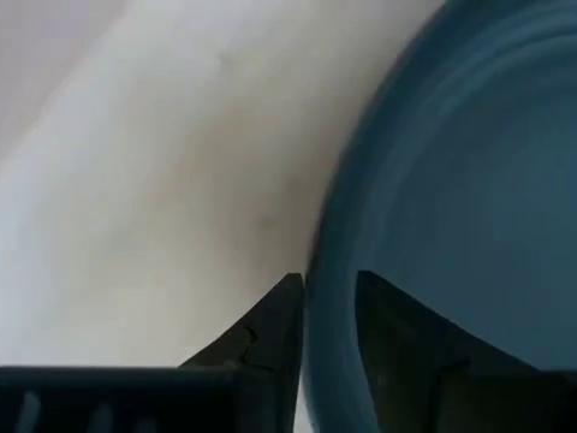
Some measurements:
- Looking at this photo, what's the depth of the plate at 522,181?
[A] 15.0 centimetres
[B] 8.3 centimetres
- A
- What's the distance to the point at 183,129 from the camera position?
[A] 12.7 centimetres
[B] 21.7 centimetres
- A
- Compute the depth of the point at 41,212 in camera coordinates.
[A] 12.1 centimetres
[B] 6.0 centimetres
[C] 8.6 centimetres
- A
- Compared with the point at 560,326, is the point at 299,178 farther from the camera?
[A] Yes
[B] No
- B
- the depth at the point at 358,373?
[A] 8.4 centimetres
[B] 14.6 centimetres
[C] 25.4 centimetres
[D] 44.1 centimetres
- B
- In this picture, how far from the camera is the point at 363,408?
[A] 14.8 centimetres
[B] 6.9 centimetres
- A
